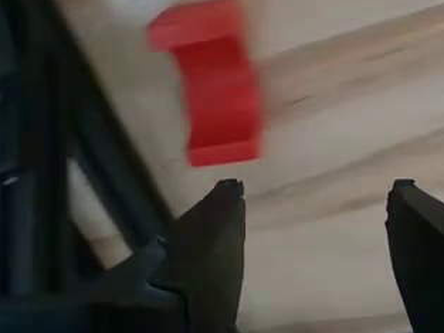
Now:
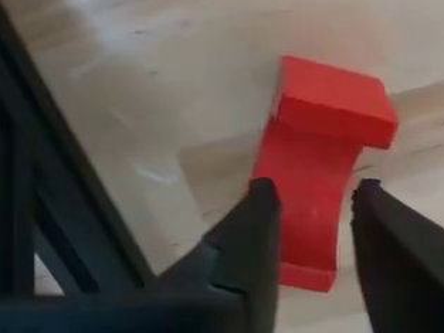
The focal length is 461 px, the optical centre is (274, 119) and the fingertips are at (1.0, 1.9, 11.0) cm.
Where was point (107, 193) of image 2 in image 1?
[120, 119]
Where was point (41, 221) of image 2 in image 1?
[79, 138]
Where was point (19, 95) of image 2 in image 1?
[60, 44]
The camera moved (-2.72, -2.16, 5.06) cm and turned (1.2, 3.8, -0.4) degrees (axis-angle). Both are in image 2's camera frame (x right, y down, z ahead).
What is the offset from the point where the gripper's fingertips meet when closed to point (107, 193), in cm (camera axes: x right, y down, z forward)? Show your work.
Match in image 1: (120, 119)
Lens distortion: small
Corrected for the turn = (120, 119) rotated by (-1.2, -3.8, 0.4) degrees = (85, 128)
Parallax in y = 128 - 193 = -65 px
Pixels from centre = 128 - 119 = 9 px
Depth = (focal length * move down - pixels from centre * move ahead) / parallax = (461 * (-2.16) - 9 * 5.06) / (-65) = (-995.76 - 45.54) / (-65) = -1041.3 / (-65) = 16.0 cm
Right of the camera = (x - centre x) * depth / focal length = (107 - 274) * 16.0 / 461 = -5.8 cm
Down from the camera = (y - centre y) * depth / focal length = (193 - 119) * 16.0 / 461 = 2.6 cm
From the fingertips = (right, down, depth) - fingertips = (-5.8, 2.6, 16.0) - (1.0, 1.9, 11.0) = (-6.8, 0.7, 5.0) cm
If I closed now, would that point be between the fingertips? no
